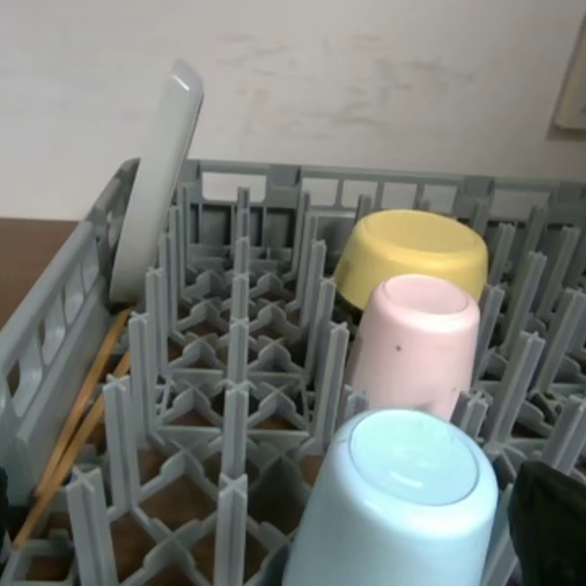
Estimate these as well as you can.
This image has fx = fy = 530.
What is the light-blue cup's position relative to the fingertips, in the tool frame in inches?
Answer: 1.7 in to the right, 2.5 in down, 1.9 in forward
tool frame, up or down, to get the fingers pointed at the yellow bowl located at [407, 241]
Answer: Down
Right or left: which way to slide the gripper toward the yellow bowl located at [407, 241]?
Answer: Right
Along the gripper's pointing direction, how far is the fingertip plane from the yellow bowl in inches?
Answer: About 11.3 in
